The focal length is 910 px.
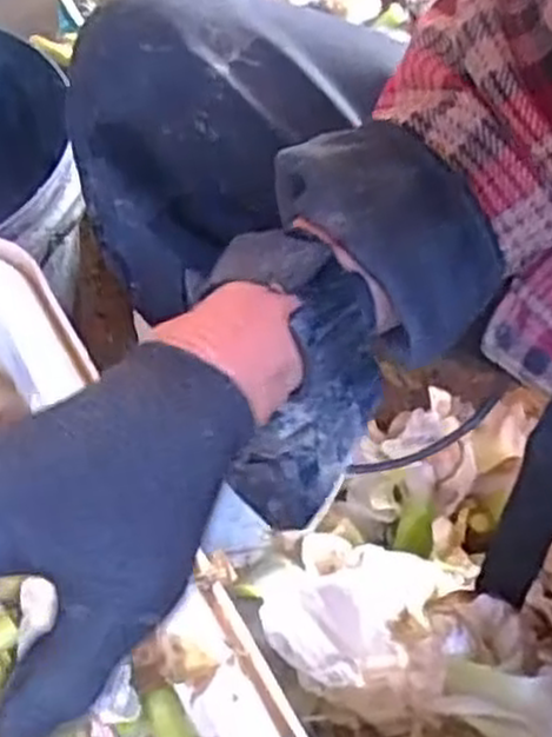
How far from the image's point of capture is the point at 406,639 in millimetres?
590

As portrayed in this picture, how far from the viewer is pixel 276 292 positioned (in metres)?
0.280

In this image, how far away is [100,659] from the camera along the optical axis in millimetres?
233

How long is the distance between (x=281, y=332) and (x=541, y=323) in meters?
0.211

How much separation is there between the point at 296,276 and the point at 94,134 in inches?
8.21

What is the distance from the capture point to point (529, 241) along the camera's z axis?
321mm

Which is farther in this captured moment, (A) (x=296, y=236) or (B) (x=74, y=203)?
(B) (x=74, y=203)

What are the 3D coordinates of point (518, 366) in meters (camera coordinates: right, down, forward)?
(0.117, -0.002, 0.451)

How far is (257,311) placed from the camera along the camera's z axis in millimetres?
278

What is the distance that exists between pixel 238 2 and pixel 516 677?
37.2cm

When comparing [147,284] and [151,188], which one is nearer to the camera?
[151,188]

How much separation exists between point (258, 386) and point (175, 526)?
0.173 feet

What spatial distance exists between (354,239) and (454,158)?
5.3 centimetres

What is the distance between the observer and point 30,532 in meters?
0.235

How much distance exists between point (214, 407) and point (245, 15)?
244 millimetres

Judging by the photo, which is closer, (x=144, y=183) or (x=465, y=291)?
(x=465, y=291)

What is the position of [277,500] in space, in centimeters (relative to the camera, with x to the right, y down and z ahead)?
(0.0, 4.5, 31.8)

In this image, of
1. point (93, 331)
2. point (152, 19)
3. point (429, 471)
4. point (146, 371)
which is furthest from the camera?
point (93, 331)

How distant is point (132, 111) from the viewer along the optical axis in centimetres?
42.8

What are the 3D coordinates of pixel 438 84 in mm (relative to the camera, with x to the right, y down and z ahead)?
(59, -103, 325)

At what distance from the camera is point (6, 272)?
0.476 metres

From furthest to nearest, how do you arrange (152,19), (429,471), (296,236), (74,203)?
(429,471)
(74,203)
(152,19)
(296,236)

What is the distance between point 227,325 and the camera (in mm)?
276
